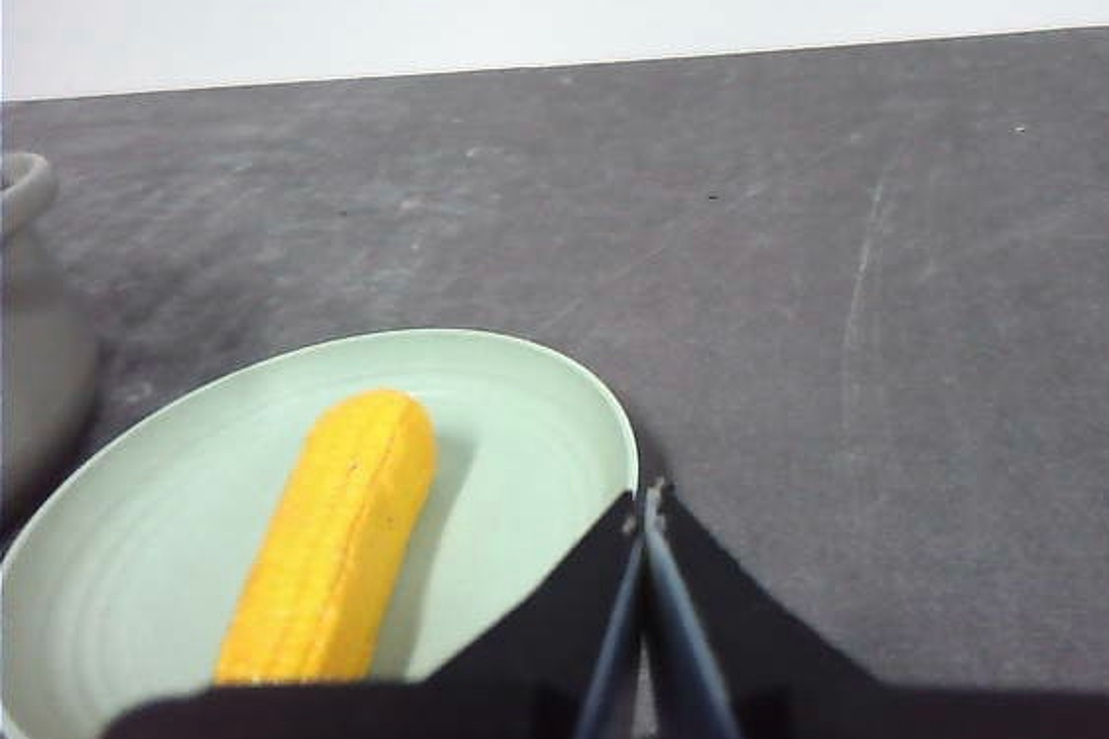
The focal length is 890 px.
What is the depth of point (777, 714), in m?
0.062
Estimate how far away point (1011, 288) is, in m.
0.399
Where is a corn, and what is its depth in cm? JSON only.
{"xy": [312, 604], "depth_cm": 23.5}
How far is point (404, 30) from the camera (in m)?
0.773
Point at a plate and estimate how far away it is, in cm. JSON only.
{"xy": [125, 574], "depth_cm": 29.7}
